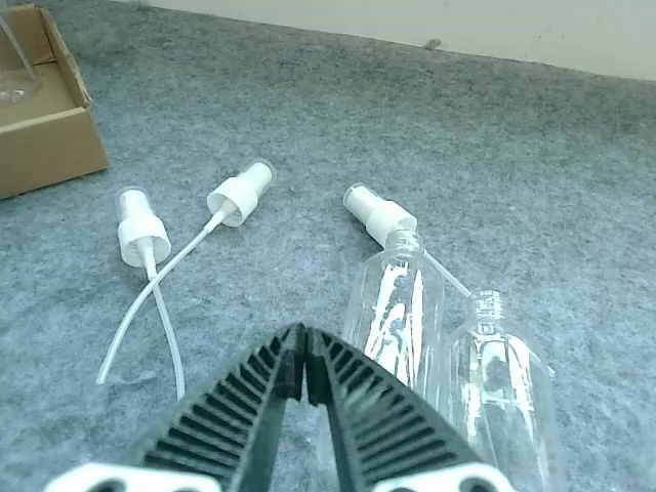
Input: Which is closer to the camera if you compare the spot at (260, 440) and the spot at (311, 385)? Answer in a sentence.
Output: Pretty sure it's the spot at (260, 440).
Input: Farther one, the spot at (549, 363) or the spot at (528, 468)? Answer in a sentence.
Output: The spot at (549, 363) is further.
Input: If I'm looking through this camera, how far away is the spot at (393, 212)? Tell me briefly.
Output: 24.3 cm or so.
